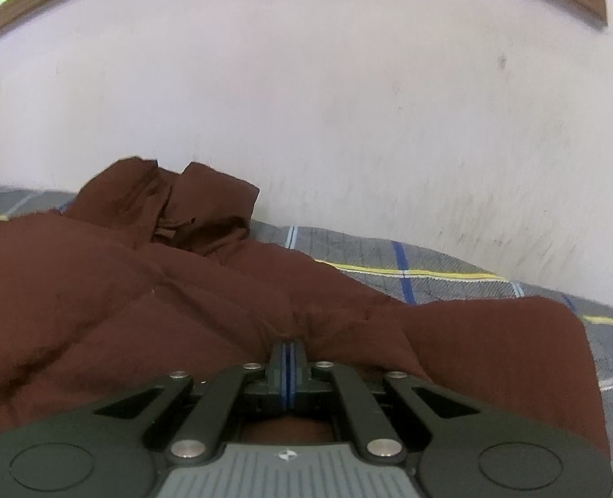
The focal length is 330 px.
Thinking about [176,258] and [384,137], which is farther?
[384,137]

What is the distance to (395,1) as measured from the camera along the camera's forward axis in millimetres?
306

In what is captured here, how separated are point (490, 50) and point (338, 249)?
29.5cm

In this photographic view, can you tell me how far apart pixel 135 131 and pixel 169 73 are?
99 mm

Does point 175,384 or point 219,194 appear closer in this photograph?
point 175,384

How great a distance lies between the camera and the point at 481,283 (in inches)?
10.74

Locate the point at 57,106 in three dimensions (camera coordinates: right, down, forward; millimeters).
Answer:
(-415, -256, 434)

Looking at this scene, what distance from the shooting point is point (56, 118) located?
0.44 metres

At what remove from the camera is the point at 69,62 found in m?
0.40

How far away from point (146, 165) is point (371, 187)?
0.25 meters

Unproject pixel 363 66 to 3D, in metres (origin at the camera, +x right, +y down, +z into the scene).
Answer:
(0.065, -0.207, 0.346)

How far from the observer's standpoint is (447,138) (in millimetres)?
354

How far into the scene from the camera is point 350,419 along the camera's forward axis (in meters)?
0.07

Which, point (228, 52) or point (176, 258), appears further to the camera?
point (228, 52)

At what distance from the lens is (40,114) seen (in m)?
0.44

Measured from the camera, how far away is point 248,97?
0.39 m

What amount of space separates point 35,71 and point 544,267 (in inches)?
34.09

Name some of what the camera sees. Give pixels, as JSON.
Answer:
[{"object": "brown garment", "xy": [89, 312]}]
